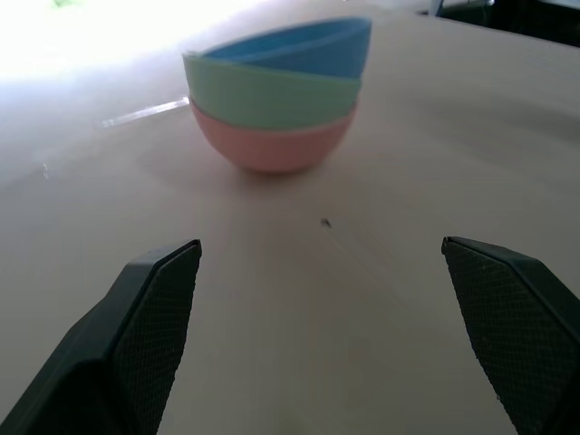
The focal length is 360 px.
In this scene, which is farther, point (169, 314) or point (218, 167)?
point (218, 167)

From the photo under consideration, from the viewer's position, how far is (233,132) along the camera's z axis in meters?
0.25

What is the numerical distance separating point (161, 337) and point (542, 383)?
73 mm

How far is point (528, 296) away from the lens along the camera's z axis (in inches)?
2.70

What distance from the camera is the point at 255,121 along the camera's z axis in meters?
0.23

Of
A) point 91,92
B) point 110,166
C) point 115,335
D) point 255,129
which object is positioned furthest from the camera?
point 91,92

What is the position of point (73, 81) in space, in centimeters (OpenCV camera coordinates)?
(-25.6, -16.3, 41.8)

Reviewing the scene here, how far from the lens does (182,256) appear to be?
0.09m

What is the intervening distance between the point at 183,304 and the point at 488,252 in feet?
0.24

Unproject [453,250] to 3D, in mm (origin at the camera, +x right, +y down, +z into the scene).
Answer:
(44, 9, 97)

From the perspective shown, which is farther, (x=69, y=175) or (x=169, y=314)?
(x=69, y=175)

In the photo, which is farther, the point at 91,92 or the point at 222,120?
the point at 91,92

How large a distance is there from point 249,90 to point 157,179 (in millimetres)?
110

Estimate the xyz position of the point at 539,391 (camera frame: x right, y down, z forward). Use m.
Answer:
(0.046, 0.032, 0.065)

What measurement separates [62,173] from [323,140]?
0.692 feet

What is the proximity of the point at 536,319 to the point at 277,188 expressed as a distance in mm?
219

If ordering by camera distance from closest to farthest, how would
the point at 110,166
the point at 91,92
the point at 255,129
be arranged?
the point at 255,129
the point at 110,166
the point at 91,92

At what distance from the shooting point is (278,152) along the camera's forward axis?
254 mm

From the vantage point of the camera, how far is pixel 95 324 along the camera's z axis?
0.202ft

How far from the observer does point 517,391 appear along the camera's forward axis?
0.07 metres

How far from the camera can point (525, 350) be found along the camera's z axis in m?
0.07

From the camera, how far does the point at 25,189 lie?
0.27 metres

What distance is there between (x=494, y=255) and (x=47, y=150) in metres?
0.35
